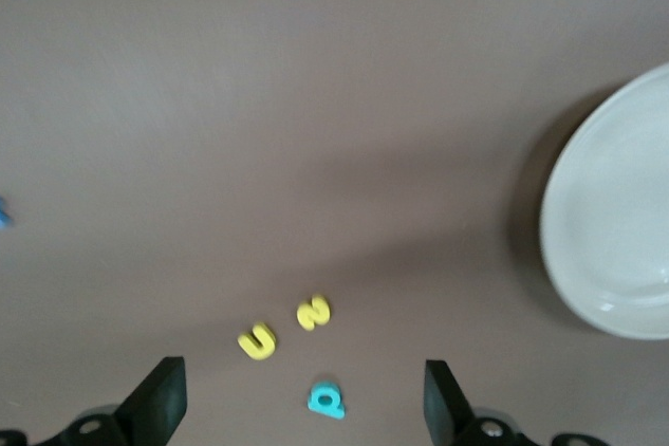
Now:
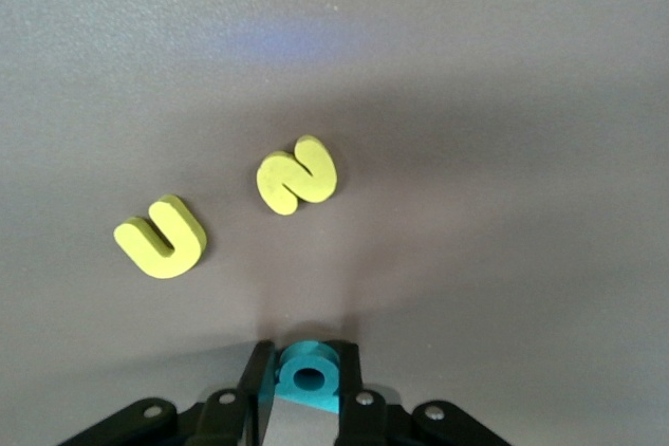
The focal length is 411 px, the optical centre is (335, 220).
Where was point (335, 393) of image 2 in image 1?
[338, 407]
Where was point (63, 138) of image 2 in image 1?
[217, 303]
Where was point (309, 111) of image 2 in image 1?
[317, 286]
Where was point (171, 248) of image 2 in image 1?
[262, 346]
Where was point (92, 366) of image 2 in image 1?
[223, 400]
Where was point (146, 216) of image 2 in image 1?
[250, 331]
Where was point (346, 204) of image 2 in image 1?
[335, 321]
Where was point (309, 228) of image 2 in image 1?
[320, 332]
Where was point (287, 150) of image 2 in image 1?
[309, 302]
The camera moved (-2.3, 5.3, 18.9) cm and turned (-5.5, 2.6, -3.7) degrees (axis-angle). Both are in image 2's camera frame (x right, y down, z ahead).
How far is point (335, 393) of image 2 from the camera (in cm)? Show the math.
Same point in image 1: (338, 407)
Lens distortion: small
With the camera's turn undone = (338, 407) rotated by (5.5, -2.6, 3.7) degrees = (309, 361)
Parallax in y = 361 - 393 = -32 px
Pixels from centre = 361 - 220 = 141 px
Depth = (focal length * move down - pixels from centre * move ahead) / parallax = (411 * 5.3 - 141 * 18.9) / (-32) = (2178.3 - 2664.9) / (-32) = -486.6 / (-32) = 15.2 cm
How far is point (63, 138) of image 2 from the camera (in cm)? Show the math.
Same point in image 1: (217, 303)
Lens distortion: small
With the camera's turn undone = (217, 303) rotated by (5.5, -2.6, 3.7) degrees = (194, 255)
Parallax in x = 194 - 63 = 131 px
Pixels from centre = 194 - 335 = -141 px
Depth = (focal length * move right - pixels from centre * move ahead) / parallax = (411 * (-2.3) - (-141) * 18.9) / 131 = (-945.3 - (-2664.9)) / 131 = 1719.6 / 131 = 13.1 cm
